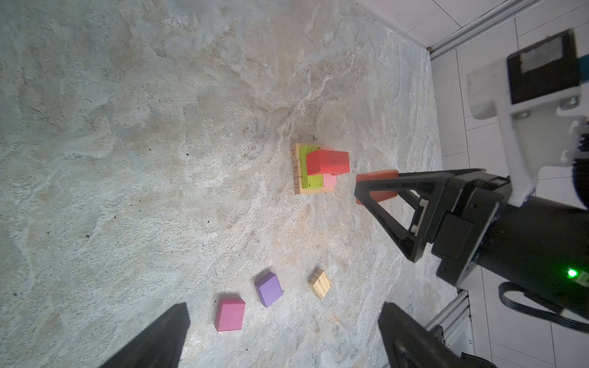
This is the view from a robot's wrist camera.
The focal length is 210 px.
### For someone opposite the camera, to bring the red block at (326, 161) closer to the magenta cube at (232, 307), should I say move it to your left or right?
right

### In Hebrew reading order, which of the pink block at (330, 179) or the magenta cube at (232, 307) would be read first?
the pink block

